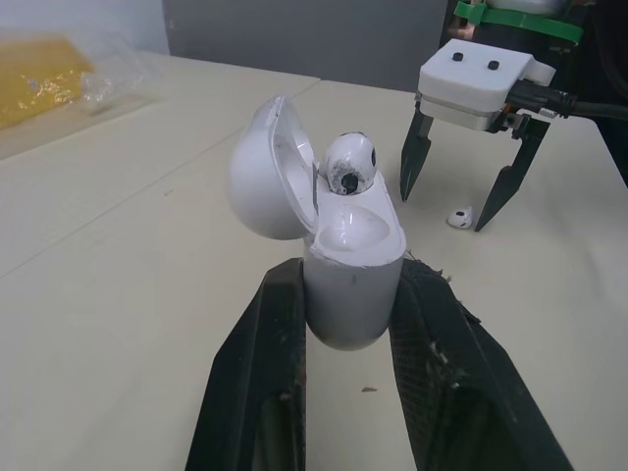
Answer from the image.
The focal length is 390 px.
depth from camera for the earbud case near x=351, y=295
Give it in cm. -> Depth: 7.4 cm.
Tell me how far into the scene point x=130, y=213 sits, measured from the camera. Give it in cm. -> 29.3 cm, roughly.
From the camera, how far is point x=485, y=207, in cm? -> It's 27.2 cm away.
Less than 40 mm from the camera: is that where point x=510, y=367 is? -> No.
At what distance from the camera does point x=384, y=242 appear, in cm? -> It's 7.5 cm away.
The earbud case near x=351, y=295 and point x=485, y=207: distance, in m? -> Somewhere around 0.231 m.
